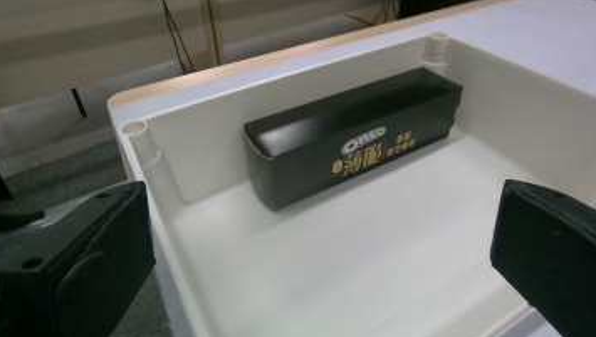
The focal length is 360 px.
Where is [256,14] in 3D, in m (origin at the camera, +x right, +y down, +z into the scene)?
(-0.181, -0.662, 1.550)

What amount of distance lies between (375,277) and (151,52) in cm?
141.6

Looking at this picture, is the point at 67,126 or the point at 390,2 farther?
the point at 390,2

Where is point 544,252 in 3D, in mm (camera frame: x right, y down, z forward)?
(51, 18, 77)

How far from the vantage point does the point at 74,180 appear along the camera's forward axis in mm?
1375

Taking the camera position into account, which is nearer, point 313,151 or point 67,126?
point 313,151

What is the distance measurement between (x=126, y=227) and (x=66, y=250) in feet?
0.058

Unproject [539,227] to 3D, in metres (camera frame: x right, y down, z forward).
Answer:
(0.051, 0.012, 0.078)

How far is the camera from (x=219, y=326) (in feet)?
0.700

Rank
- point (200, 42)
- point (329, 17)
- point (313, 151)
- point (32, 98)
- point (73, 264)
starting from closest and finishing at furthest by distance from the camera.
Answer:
point (73, 264), point (313, 151), point (32, 98), point (200, 42), point (329, 17)

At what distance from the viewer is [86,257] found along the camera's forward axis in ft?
0.208

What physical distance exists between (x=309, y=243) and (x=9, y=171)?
164.5 centimetres

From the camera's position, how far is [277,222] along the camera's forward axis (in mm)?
273

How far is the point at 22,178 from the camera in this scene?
4.530 ft

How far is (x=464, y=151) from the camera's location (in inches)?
13.04

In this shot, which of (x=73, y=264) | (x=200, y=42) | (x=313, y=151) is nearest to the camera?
(x=73, y=264)

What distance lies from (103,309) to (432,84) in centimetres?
30.7

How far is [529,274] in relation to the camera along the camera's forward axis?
8.2 cm

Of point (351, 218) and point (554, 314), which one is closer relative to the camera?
point (554, 314)

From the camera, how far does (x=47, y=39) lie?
46.73 inches

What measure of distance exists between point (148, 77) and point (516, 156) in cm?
150.5

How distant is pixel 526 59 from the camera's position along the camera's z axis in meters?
0.472

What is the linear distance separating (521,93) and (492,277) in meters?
0.148
